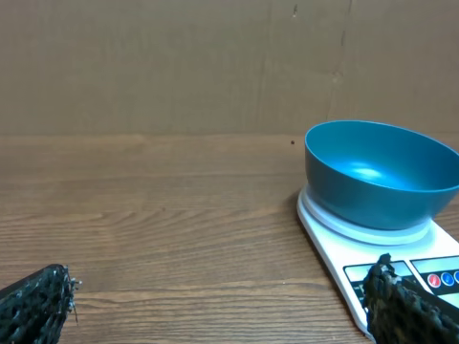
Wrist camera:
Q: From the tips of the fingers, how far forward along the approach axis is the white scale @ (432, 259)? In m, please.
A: 0.172 m more.
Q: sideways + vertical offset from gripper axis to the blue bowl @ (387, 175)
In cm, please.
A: Aligning the claw with the blue bowl @ (387, 175) in the tool frame takes 21.7 cm to the right and 10.9 cm down.
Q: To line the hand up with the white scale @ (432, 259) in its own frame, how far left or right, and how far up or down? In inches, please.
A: Shift 8.4 in to the right and 5.7 in down.
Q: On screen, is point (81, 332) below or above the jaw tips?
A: In the picture, point (81, 332) is below the jaw tips.
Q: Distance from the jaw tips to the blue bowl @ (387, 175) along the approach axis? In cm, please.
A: About 29.3 cm, forward only.
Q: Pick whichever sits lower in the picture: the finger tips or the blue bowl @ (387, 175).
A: The finger tips are lower in the picture.
